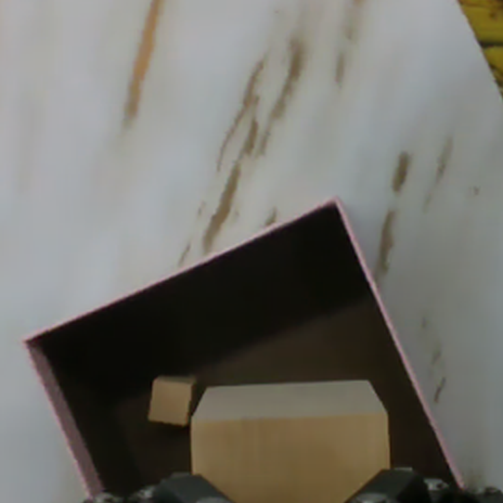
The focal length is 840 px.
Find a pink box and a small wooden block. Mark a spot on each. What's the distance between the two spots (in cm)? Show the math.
Pink box: pixel (266, 316), depth ≈ 41.0 cm
Small wooden block: pixel (171, 405), depth ≈ 39.2 cm
Difference across the image ≈ 5.9 cm
Depth difference = 41.0 - 39.2 = 1.8 cm
Distance = √(difference across the image² + depth difference²) = √(5.9² + 1.8²) = 6.2 cm
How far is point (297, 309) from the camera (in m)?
0.410
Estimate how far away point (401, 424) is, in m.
0.408
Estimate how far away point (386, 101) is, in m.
0.410
